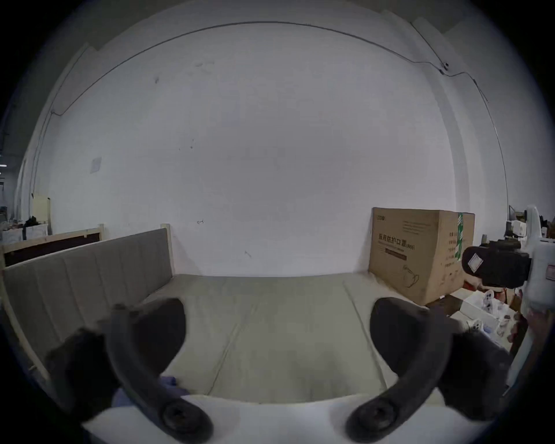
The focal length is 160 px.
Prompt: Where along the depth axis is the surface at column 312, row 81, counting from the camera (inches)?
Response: The camera is separated from the surface at column 312, row 81 by 39.0 in.

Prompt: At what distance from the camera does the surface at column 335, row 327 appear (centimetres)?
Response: The surface at column 335, row 327 appears at a camera distance of 55.0 cm.

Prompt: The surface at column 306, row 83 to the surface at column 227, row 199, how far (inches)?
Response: Going straight from the surface at column 306, row 83 to the surface at column 227, row 199 covers 43.8 in.

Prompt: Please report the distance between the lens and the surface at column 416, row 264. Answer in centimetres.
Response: Relative to the camera, the surface at column 416, row 264 sits at a depth of 66.2 cm.

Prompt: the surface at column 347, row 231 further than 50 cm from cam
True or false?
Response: true

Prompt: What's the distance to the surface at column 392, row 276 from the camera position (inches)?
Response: Relative to the camera, the surface at column 392, row 276 sits at a depth of 33.5 in.

